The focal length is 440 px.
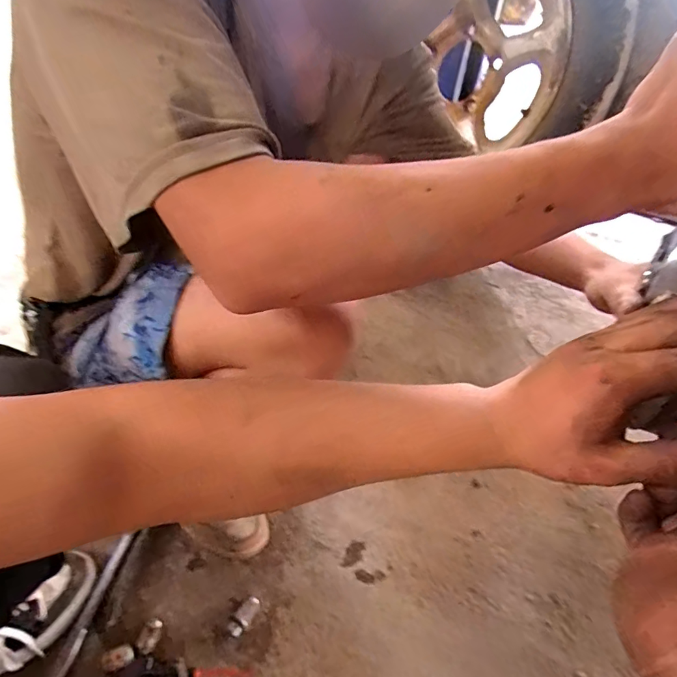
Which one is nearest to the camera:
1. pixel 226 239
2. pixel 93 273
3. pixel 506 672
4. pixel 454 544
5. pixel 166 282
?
pixel 226 239

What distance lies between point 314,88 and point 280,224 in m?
0.345

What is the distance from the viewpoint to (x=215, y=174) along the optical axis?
244 millimetres

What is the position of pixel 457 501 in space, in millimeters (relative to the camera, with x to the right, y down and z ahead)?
(186, 253, 685)

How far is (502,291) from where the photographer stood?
98.0 centimetres

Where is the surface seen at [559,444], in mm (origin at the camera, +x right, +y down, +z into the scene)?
(116, 56, 232)

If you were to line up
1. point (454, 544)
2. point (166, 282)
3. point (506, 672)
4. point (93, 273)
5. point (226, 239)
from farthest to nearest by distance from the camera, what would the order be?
point (454, 544) > point (506, 672) > point (93, 273) > point (166, 282) > point (226, 239)

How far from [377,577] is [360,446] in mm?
445

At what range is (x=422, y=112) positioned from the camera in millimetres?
513

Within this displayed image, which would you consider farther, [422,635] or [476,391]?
[422,635]

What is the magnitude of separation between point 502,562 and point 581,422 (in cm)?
50.6

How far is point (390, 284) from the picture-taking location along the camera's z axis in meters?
0.269

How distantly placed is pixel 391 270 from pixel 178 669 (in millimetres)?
560

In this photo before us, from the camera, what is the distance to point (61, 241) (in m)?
0.468

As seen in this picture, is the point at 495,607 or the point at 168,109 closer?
the point at 168,109

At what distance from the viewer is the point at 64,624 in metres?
0.553

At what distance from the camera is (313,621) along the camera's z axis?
22.69 inches

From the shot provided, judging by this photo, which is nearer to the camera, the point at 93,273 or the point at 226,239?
the point at 226,239

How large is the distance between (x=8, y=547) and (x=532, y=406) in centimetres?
26.9

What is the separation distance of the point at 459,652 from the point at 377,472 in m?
0.448

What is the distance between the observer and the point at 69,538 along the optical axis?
0.740ft

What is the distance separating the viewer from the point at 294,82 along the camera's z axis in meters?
0.482

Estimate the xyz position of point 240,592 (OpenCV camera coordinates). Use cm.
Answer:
(-13.3, 34.5, 60.0)
